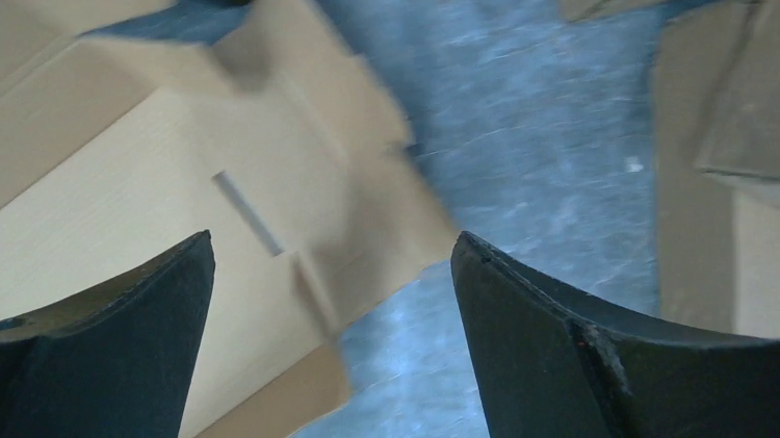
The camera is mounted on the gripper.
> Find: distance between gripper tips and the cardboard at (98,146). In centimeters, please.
18.6 centimetres
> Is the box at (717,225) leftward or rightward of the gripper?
right
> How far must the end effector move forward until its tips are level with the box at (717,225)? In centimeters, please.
4.8 centimetres
